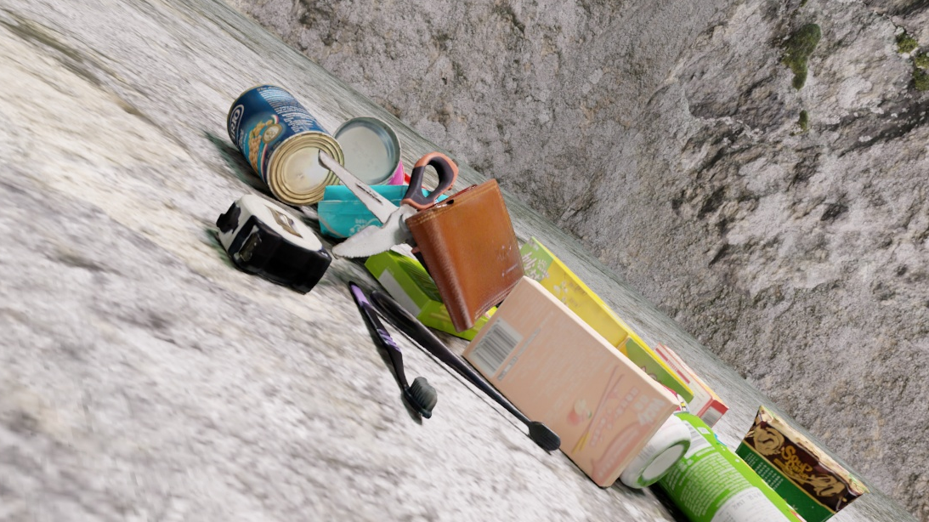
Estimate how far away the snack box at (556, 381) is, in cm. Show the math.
Edge pixels: (490, 317), (645, 444)
Real span ≈ 15.6 cm
Span in the image = √((645 − 490)² + (444 − 317)²) = 200 px
Focal length ≈ 780 px
Distance = focal length × real span / span in the image = 780 × 15.6 / 200 = 60.8 cm
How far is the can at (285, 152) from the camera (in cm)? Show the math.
Edge pixels: (236, 98), (323, 194)
Real span ≈ 12.0 cm
Span in the image = √((323 − 236)² + (194 − 98)²) = 130 px
Distance = focal length × real span / span in the image = 780 × 12.0 / 130 = 72.0 cm
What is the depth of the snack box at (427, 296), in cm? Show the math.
Edge pixels: (366, 259), (480, 329)
Real span ≈ 12.3 cm
Span in the image = √((480 − 366)² + (329 − 259)²) = 134 px
Distance = focal length × real span / span in the image = 780 × 12.3 / 134 = 71.6 cm
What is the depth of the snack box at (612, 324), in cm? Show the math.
Edge pixels: (521, 248), (691, 398)
Real span ≈ 25.5 cm
Span in the image = √((691 − 521)² + (398 − 248)²) = 227 px
Distance = focal length × real span / span in the image = 780 × 25.5 / 227 = 87.6 cm
